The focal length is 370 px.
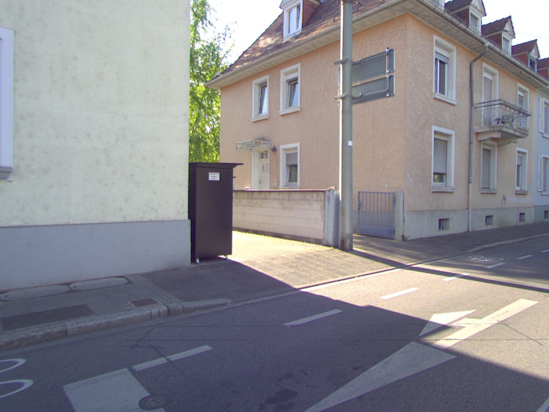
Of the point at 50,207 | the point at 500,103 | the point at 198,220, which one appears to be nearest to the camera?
the point at 50,207

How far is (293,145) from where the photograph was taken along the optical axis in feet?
53.1

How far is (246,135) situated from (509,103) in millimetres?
11750

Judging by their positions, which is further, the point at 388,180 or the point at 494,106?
the point at 494,106

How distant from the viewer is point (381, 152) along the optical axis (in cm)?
1273

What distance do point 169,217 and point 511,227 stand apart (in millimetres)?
15700

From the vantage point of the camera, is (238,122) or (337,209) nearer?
(337,209)

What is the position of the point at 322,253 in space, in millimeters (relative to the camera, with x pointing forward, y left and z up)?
(8798, -1136, -1079)

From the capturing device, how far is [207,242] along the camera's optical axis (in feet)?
24.9

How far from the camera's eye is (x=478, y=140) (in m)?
15.3

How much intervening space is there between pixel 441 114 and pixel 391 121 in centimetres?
238

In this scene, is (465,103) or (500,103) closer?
(465,103)

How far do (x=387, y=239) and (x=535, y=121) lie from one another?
14282mm

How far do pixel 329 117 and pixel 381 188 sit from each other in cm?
363

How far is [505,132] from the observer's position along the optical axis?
51.9 feet

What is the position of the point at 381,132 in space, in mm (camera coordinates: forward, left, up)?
(12677, -3692, 2433)

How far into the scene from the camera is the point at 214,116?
3015 cm

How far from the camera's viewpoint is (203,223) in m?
7.53

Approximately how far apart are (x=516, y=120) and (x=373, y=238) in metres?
9.09

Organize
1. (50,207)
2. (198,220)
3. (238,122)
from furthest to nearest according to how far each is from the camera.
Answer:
1. (238,122)
2. (198,220)
3. (50,207)

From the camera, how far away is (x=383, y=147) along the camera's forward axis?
12.7 m

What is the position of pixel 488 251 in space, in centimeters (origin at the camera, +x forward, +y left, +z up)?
(1045, -604, -122)

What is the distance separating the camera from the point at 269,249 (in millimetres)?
9094
